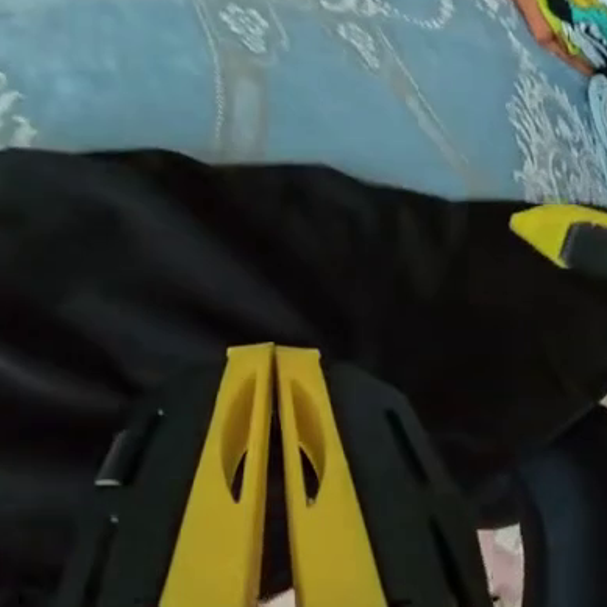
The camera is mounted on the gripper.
Query: the depth at pixel (570, 56)?
Result: The camera is 36 in from pixel (570, 56).
Query: Give the depth of pixel (192, 106) relative to the camera.
Result: 17 in from the camera.
Query: What is the distance between the camera and pixel (0, 440)?
Result: 10 in or so.
Query: Pixel (102, 423) and pixel (202, 131): which one is nearer to the camera?
Result: I'd say pixel (102, 423).
Query: In the actual world, pixel (202, 131) is how far from pixel (570, 56)?
Result: Looks like 39 in.
Query: Camera distance of pixel (152, 239)?
Result: Somewhere near 14 in.
Query: need distance pixel (152, 239) to pixel (39, 158)
Result: About 5 in.
